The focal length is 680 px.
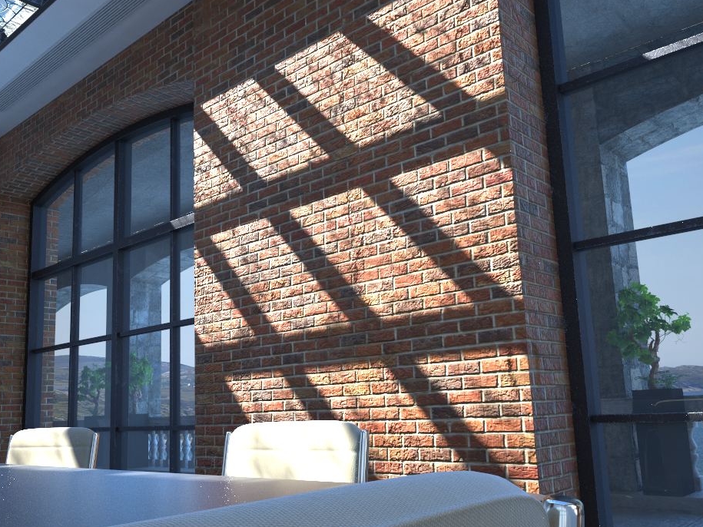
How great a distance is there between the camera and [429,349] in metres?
3.30

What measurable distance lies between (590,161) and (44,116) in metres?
5.42

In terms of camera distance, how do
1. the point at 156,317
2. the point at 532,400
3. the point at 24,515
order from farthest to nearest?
the point at 156,317, the point at 532,400, the point at 24,515

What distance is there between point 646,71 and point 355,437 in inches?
98.1

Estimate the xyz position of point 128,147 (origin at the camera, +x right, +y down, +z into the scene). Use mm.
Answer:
(-2096, -1093, 6439)

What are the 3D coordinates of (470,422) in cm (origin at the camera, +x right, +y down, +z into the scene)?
(54, 73, 309)

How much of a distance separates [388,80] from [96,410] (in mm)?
4313

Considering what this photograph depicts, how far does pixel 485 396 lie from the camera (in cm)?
306

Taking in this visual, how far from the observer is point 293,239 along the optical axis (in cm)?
404

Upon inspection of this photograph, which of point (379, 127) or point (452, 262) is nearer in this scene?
point (452, 262)

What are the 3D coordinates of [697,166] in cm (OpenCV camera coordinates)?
(153, -43, 306)

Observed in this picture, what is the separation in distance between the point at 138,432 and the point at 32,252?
111 inches

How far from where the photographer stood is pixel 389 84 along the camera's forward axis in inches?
145

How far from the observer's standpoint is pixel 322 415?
12.2 feet

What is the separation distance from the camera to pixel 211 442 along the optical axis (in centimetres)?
431

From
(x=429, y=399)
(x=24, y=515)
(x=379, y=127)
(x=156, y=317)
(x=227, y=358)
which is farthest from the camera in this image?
(x=156, y=317)

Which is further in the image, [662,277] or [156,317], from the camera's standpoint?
[156,317]

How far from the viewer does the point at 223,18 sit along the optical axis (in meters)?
4.80

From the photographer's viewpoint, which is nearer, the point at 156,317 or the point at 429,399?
the point at 429,399

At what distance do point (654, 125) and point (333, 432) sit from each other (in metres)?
2.33

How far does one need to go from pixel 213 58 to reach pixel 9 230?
3.85m

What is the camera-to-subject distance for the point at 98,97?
5.98m

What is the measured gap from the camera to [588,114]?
3.43 metres
